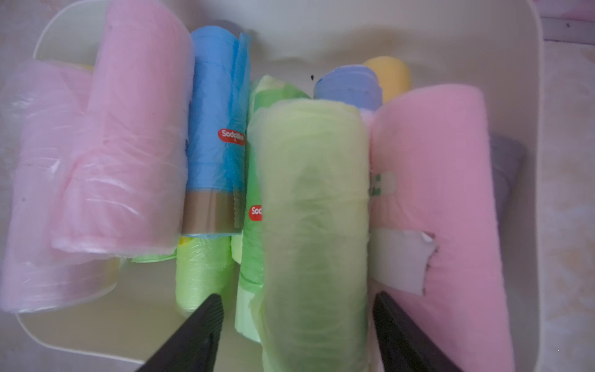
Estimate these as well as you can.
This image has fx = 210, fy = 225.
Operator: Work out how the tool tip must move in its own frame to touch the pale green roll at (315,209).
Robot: 0.3 in right, then 1.7 in up, then 0.2 in forward
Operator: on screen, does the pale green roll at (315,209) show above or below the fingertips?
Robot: above
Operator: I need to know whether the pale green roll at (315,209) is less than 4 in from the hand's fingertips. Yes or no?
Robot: yes
